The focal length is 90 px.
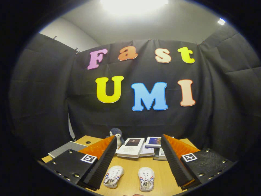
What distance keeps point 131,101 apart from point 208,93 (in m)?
0.827

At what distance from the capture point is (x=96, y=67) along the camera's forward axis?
3.437ft

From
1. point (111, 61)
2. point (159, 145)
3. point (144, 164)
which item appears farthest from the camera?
point (111, 61)

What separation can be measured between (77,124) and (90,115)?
0.303m

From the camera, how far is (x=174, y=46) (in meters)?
0.834

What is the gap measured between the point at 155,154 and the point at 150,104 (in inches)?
20.04

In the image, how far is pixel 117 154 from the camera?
1.647ft

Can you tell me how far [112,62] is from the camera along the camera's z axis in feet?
3.258

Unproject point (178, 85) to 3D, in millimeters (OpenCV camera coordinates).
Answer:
(469, -153, 788)

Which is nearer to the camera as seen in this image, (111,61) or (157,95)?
(157,95)

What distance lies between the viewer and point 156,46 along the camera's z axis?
2.926ft

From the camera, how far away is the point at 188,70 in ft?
2.533

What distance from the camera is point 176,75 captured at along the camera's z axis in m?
0.801

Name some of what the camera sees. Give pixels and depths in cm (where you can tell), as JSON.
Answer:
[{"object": "small plush penguin", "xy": [116, 135]}, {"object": "grey flat box", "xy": [67, 148]}, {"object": "light wooden table", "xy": [131, 163], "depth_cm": 44.5}]

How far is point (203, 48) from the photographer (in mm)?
664

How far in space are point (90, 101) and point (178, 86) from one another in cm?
99.9

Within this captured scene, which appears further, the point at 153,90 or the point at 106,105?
the point at 106,105

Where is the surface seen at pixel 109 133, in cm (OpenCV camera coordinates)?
(-24.7, 44.5, 90.7)
